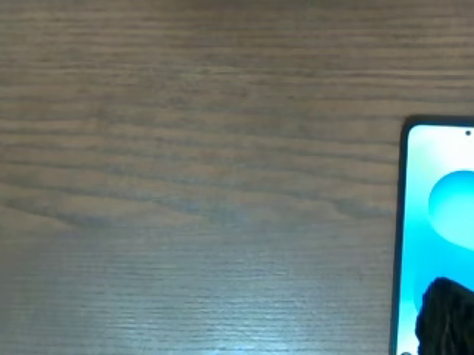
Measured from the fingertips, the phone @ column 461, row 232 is 25.1 centimetres away.
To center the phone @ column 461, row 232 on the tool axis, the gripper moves 15.8 centimetres to the right and 10.6 centimetres down.
